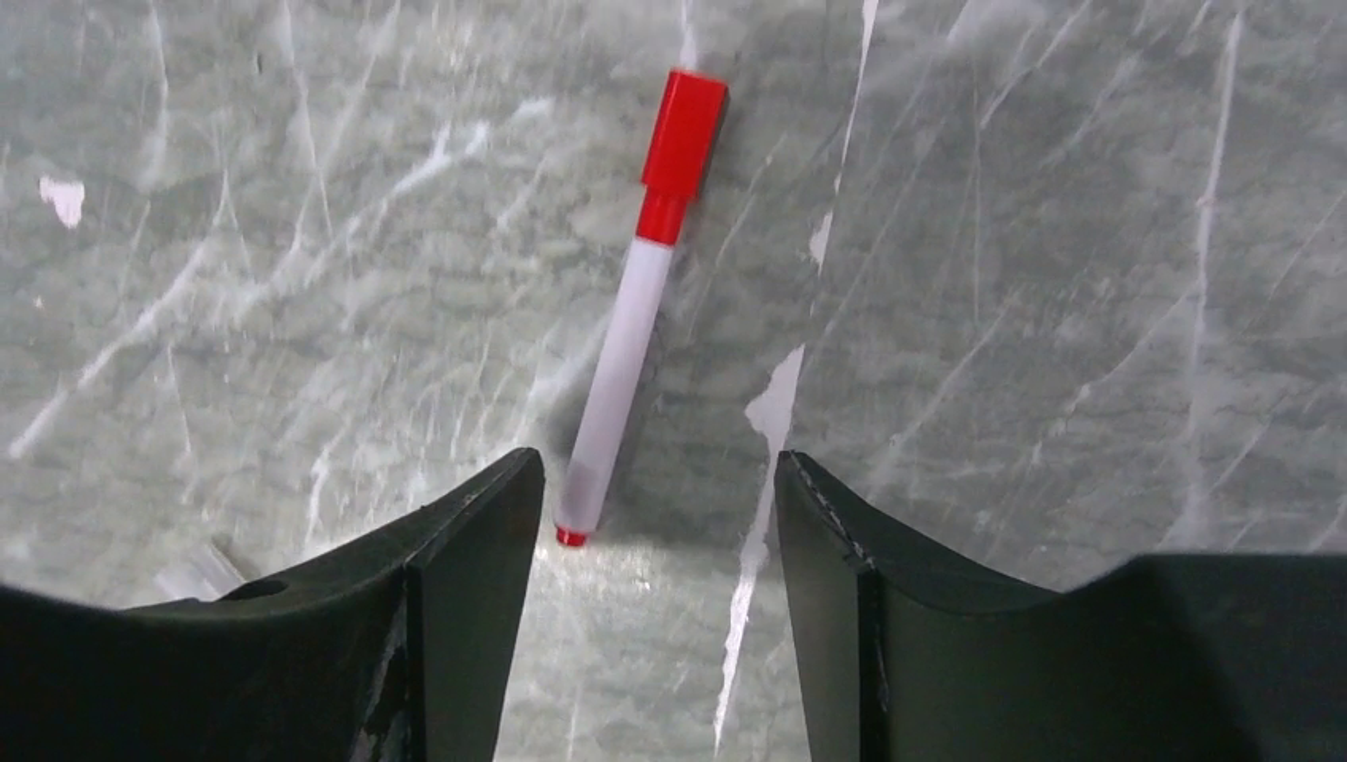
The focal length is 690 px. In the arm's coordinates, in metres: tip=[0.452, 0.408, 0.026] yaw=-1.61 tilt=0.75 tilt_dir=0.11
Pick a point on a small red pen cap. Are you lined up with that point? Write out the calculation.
Small red pen cap: pixel (694, 94)
Spot straight below the gripper: (667, 452)
Offset right in the image ~ 0.008 m
Offset up in the image ~ 0.076 m
Image right, in the arm's axes = (cos(yaw), sin(yaw)) = (cos(-1.61), sin(-1.61)) = (-0.039, -0.999)
Image up, in the arm's axes = (-sin(yaw), cos(yaw)) = (0.999, -0.039)
Move = offset right * image right + offset up * image up = 0.008 * (-0.039, -0.999) + 0.076 * (0.999, -0.039) = (0.076, -0.011) m
Target = tip + move = (0.452, 0.408) + (0.076, -0.011) = (0.528, 0.397) m
Distance to move = sqrt(0.076**2 + (-0.011)**2) = 0.077 m
Lined up (within 0.02 m)? 0.077 >= 0.02, so no
